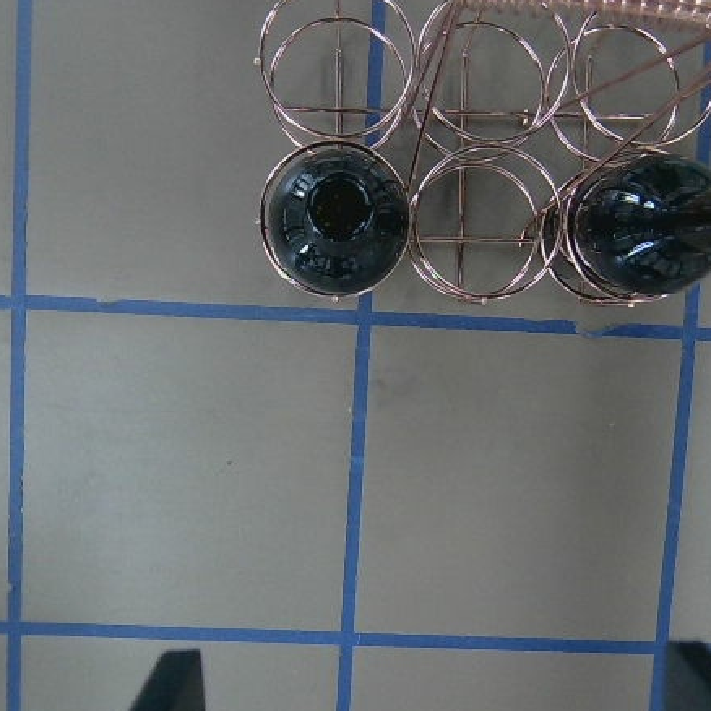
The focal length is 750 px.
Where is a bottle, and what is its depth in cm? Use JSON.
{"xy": [654, 221], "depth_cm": 35.6}
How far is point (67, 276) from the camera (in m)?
0.528
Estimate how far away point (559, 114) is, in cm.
52.8
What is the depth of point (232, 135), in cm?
52.3
